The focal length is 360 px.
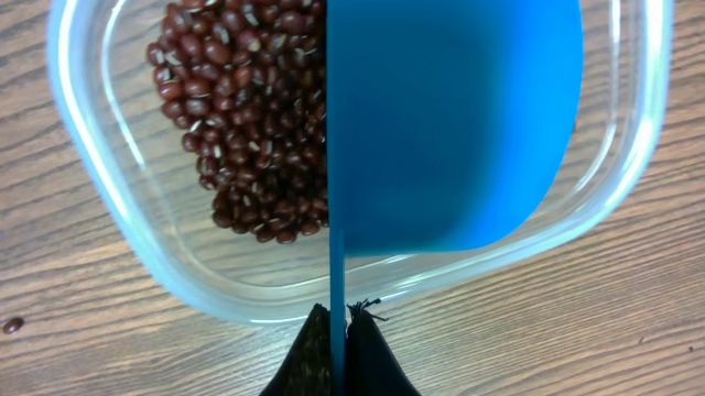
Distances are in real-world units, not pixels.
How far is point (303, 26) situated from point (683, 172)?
222 millimetres

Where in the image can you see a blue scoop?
[452,121]

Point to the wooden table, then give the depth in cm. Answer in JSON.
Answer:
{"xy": [66, 297], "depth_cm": 17.9}

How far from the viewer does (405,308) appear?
0.208m

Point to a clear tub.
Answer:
(89, 165)

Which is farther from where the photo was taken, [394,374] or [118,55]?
[118,55]

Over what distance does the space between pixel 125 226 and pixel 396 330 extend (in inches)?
6.42

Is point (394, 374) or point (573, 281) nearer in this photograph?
point (394, 374)

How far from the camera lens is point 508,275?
209mm

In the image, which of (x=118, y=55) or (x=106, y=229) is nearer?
(x=118, y=55)

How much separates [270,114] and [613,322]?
0.829 ft

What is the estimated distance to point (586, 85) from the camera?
175 millimetres

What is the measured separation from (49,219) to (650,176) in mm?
311

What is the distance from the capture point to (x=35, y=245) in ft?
0.552

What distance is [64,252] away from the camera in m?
0.171

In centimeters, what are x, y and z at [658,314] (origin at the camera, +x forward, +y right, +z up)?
(23.4, 20.4, -7.8)

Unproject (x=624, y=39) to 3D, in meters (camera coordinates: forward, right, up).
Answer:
(0.170, 0.132, 0.076)

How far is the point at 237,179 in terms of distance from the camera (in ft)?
0.438

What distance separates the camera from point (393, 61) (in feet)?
0.426

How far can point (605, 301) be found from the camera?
0.225 meters
